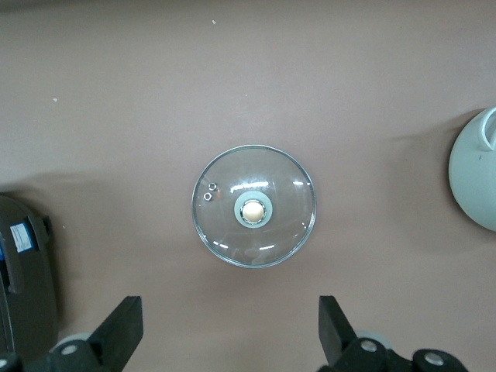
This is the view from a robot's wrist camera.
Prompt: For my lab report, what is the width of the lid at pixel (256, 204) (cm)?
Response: 23.8

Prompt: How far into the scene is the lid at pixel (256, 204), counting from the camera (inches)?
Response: 21.3

